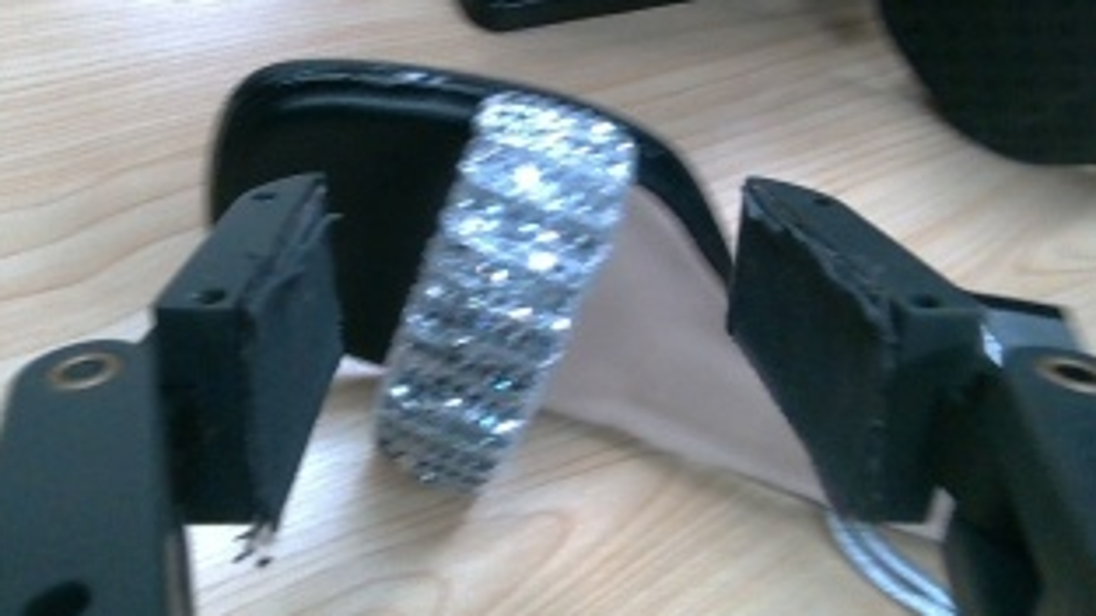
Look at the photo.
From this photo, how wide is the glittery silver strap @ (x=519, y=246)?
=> 2.8 cm
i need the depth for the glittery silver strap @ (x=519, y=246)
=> 13.3 cm
